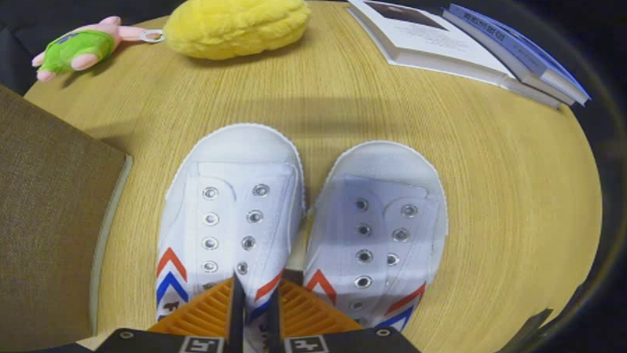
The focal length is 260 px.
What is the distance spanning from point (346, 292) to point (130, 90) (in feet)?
1.081

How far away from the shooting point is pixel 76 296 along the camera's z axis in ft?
0.372

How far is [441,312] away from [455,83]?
24.9 cm

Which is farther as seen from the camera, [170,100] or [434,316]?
[170,100]

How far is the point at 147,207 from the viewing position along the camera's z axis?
18.1cm

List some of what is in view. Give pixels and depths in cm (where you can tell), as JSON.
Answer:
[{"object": "yellow plush toy", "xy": [236, 22], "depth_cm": 17.9}, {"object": "brown fabric storage box", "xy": [21, 215]}, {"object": "wooden table", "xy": [500, 215]}]

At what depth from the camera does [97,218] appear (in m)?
0.146

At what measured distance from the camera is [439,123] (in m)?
0.212

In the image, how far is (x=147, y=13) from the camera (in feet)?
1.069

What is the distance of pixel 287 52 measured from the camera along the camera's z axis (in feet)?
0.808

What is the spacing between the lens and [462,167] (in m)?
0.196

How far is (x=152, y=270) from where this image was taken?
0.527 ft

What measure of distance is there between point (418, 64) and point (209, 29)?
0.212m

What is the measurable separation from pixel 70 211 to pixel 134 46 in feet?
1.088

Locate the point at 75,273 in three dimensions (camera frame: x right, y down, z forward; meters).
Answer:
(-0.174, 0.083, 0.116)

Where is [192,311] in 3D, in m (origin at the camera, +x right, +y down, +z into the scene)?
(-0.049, 0.066, 0.086)

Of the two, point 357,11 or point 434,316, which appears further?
point 357,11

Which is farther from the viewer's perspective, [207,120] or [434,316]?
[207,120]
